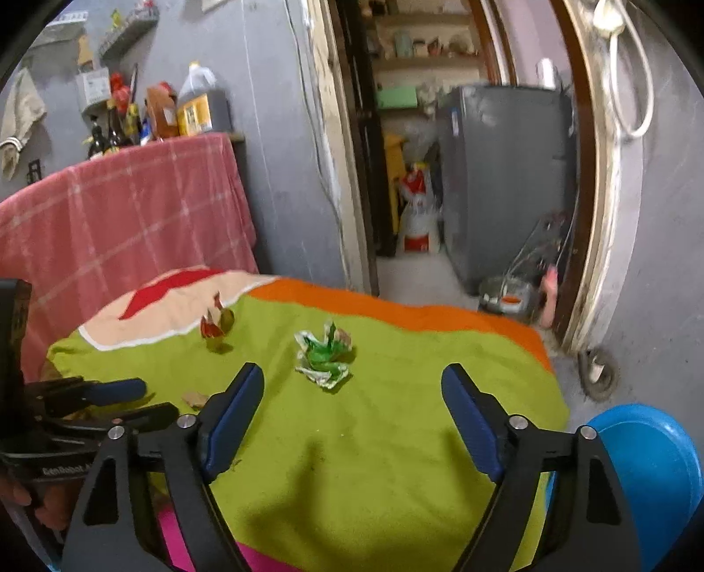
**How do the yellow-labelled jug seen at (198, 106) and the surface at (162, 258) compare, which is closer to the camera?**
The surface at (162, 258) is the nearer one.

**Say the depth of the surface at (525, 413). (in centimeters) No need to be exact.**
15 centimeters or so.

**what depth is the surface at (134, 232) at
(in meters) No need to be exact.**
Around 0.31 meters.

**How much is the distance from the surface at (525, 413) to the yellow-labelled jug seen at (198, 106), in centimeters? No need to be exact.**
approx 78 centimeters

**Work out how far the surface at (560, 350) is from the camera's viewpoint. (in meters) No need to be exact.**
I'd say 0.71 meters.

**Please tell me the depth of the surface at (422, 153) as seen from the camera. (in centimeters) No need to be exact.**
138 centimeters.

